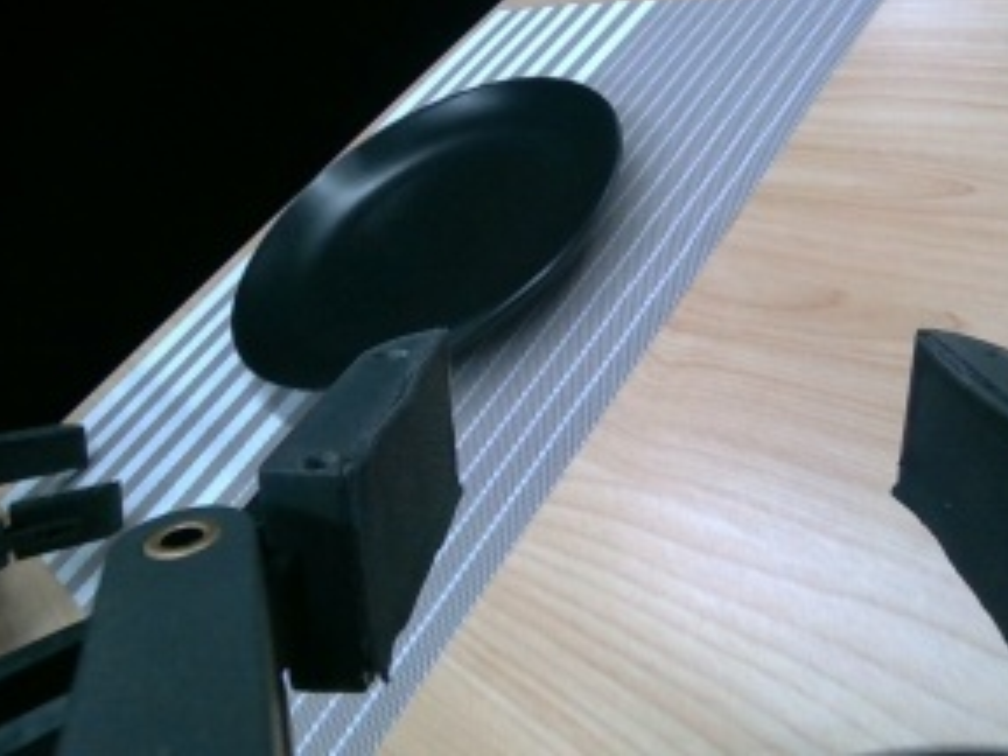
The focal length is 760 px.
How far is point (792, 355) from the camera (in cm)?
26.3
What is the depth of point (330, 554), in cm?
6.8
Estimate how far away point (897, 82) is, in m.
0.337
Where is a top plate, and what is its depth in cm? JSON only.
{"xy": [432, 225], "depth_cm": 40.2}
